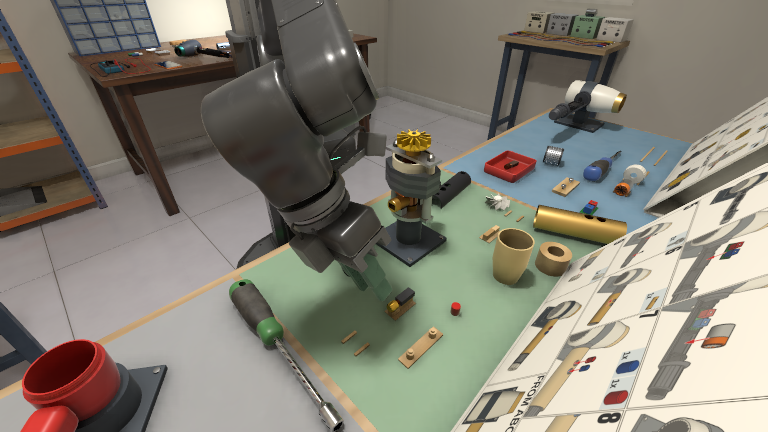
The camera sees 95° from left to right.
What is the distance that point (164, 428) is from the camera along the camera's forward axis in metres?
0.343

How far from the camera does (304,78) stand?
25.8 cm

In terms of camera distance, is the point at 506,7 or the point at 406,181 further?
the point at 506,7

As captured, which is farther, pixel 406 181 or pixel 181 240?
pixel 181 240

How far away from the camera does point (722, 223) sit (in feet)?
0.990

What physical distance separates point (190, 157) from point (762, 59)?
346.4 cm

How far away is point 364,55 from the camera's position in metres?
2.436

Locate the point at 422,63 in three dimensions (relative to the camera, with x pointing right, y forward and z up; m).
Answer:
(0.365, 3.321, 1.444)

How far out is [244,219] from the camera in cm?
194.5

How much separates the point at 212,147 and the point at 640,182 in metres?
2.754

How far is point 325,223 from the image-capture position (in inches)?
12.89

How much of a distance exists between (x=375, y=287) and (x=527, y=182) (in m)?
0.487

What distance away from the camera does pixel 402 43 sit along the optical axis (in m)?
3.395

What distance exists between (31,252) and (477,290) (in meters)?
2.226

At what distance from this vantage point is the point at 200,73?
1.783 meters

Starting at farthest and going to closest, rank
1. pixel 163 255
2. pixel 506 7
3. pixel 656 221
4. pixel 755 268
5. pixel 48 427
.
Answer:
1. pixel 506 7
2. pixel 163 255
3. pixel 656 221
4. pixel 48 427
5. pixel 755 268

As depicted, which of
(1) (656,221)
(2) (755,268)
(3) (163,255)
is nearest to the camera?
(2) (755,268)

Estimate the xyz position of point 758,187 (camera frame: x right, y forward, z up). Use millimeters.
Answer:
(331, 310, 25)

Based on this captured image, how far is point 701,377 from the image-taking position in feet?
0.595

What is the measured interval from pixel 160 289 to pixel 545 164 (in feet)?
5.197

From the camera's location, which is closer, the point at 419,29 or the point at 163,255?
the point at 163,255

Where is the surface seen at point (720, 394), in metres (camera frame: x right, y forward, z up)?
(0.159, 0.165, -0.084)

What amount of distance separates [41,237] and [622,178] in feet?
8.269
